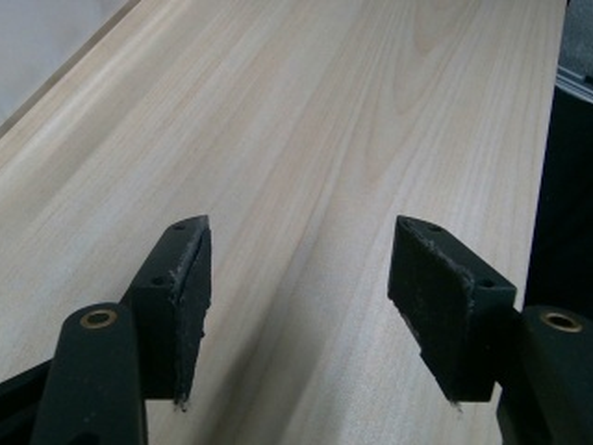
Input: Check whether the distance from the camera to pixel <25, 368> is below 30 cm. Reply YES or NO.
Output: YES
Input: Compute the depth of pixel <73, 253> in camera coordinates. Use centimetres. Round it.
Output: 12 cm
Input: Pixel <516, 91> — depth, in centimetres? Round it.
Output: 20 cm
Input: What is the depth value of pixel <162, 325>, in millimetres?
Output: 69 mm
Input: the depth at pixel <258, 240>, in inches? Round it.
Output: 6 in
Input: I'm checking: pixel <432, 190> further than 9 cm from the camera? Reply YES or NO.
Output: YES
